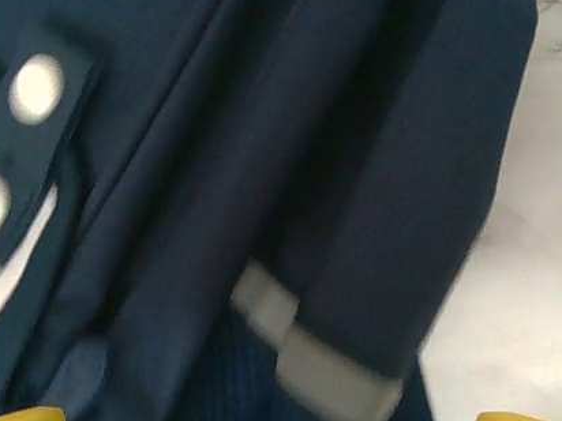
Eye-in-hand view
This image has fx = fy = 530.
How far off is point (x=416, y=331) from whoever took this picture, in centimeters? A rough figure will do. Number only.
10
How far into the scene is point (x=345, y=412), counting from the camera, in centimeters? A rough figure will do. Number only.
10
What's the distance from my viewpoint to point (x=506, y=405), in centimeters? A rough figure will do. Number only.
14
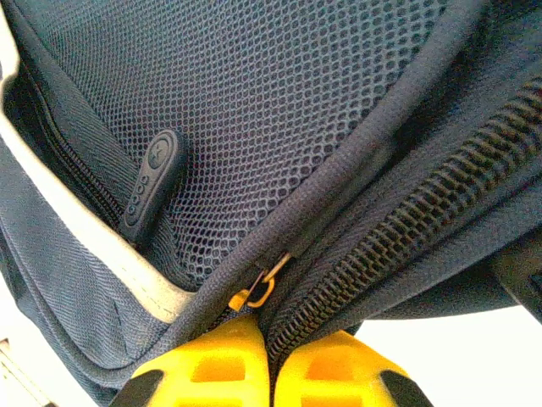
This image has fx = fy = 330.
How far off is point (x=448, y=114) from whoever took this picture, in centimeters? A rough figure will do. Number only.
6
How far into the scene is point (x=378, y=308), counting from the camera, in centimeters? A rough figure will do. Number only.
7
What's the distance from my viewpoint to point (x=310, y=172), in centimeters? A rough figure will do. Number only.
7
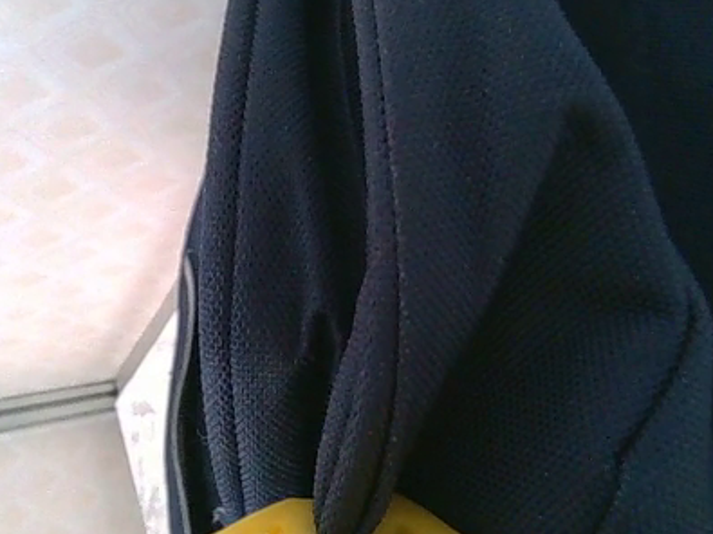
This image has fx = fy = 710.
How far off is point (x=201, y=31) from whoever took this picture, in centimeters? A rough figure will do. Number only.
39
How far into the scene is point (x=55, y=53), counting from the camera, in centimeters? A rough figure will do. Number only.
37
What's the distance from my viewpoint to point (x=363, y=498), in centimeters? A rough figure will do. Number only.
8
